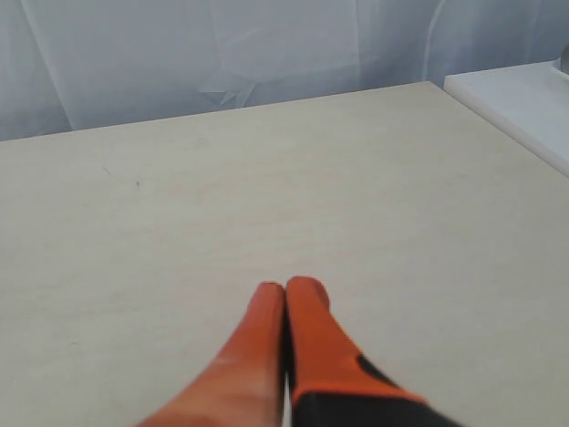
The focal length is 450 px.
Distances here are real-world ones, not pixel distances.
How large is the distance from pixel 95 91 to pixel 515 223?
0.575 metres

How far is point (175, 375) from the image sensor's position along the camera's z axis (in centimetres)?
30.5

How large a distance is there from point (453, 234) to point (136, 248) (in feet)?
0.939

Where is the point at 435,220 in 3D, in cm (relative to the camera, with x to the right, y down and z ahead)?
(14.0, 0.6, 41.9)

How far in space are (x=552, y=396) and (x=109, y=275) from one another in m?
0.334

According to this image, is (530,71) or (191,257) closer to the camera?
(191,257)

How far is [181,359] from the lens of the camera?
0.315m

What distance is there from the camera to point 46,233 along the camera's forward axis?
0.443m

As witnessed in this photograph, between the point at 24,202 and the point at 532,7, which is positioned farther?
the point at 532,7

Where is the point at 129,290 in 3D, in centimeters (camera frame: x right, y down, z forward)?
(-12.7, 6.3, 37.2)

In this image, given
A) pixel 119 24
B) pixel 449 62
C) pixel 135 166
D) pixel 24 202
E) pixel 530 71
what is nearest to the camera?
pixel 24 202

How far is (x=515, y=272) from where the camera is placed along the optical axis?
360mm

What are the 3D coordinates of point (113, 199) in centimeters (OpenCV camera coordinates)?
(-18.4, -1.5, 48.5)

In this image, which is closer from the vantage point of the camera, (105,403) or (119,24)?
(105,403)

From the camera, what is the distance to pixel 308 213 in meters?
0.441

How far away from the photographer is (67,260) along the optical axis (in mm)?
407

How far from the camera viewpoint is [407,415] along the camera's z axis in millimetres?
62

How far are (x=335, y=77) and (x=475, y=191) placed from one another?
346 millimetres

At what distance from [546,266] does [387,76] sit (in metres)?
0.457

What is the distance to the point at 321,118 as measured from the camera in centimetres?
61.8

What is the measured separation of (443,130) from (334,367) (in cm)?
53.9

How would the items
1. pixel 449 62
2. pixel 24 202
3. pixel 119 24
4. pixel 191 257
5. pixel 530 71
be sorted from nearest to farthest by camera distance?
pixel 191 257
pixel 24 202
pixel 119 24
pixel 530 71
pixel 449 62

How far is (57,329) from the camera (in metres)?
0.343
